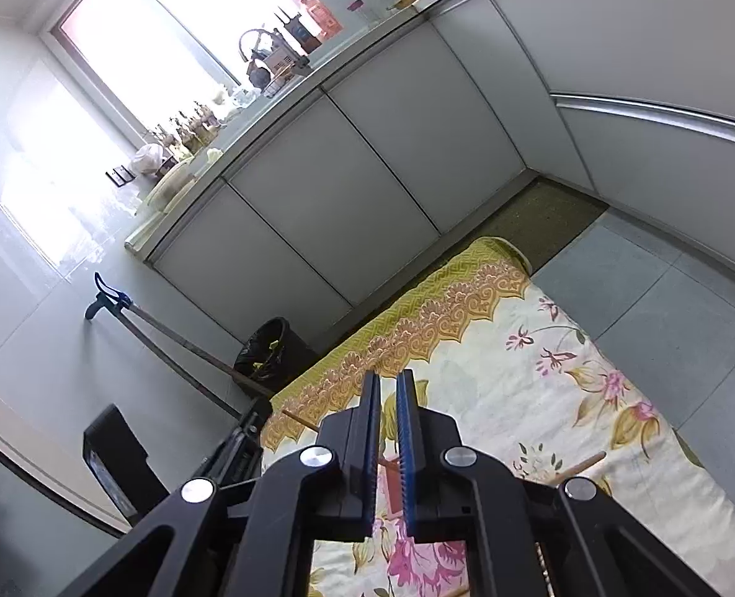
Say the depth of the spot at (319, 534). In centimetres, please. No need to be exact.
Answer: 7
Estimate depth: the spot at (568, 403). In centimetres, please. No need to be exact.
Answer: 39
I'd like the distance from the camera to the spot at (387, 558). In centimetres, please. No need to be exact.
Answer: 40
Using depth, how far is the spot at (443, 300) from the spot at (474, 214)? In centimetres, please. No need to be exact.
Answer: 72
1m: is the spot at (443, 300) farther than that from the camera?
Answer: Nope.
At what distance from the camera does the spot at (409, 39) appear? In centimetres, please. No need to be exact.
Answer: 95
